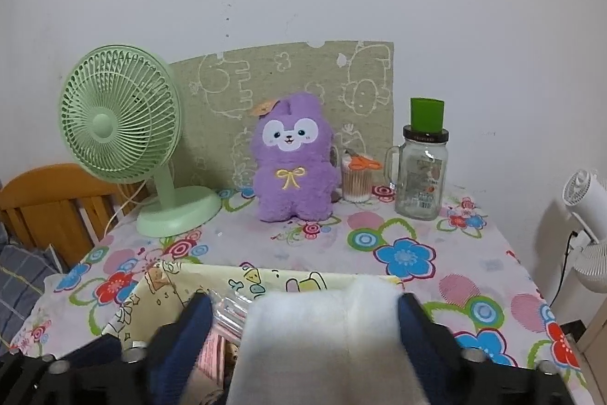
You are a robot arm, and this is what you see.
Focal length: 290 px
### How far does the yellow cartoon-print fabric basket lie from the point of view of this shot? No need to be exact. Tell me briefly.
About 20 cm from the camera.

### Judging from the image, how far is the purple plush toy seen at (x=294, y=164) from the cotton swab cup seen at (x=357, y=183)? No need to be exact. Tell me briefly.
About 12 cm, straight-line.

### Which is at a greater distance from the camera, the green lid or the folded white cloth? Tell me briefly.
That's the green lid.

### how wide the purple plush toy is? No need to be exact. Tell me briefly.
13 cm or so.

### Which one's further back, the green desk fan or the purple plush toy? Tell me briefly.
The purple plush toy is deeper.

